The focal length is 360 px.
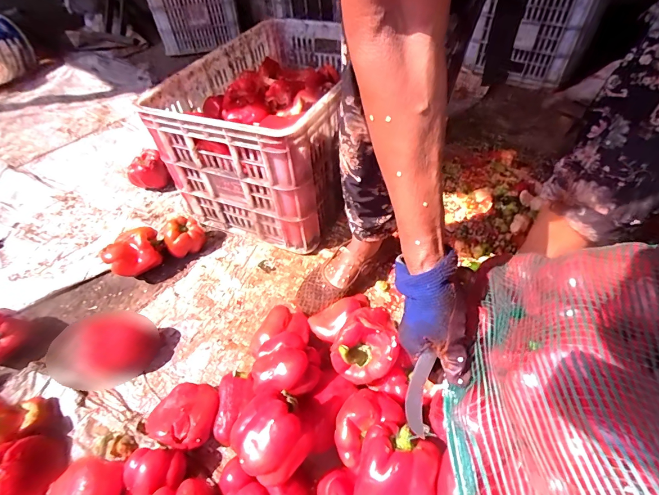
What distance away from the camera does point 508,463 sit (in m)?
0.30

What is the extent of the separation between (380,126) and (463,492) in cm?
33.8

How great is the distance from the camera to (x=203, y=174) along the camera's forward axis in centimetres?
72.2

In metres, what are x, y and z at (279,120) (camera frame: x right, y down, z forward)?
(-0.100, -0.252, 0.714)

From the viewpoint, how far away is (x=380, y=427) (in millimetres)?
412

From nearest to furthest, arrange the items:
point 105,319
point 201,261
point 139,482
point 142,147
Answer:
point 139,482
point 105,319
point 201,261
point 142,147

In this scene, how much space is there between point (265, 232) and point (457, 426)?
547 millimetres

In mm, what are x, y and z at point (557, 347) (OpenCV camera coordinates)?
(173, 76, 273)

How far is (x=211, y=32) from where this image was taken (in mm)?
1550

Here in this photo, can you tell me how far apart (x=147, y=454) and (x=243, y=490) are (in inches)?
5.68

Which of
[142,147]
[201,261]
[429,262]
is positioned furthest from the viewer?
[142,147]

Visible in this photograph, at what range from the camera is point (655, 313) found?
0.28 meters

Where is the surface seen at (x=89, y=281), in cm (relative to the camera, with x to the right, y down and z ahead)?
(-51.3, 7.3, 76.9)

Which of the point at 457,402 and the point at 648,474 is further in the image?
the point at 457,402

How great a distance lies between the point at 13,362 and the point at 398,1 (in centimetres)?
83.5

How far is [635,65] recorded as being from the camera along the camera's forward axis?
1.102ft

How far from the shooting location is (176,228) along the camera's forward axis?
29.45 inches

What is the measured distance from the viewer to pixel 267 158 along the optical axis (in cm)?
61.4

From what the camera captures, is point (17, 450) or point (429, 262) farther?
point (17, 450)

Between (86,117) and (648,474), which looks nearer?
(648,474)

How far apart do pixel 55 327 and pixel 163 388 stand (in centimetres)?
28.3

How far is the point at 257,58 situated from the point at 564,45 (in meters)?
0.91

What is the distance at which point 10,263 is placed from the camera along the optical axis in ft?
2.70
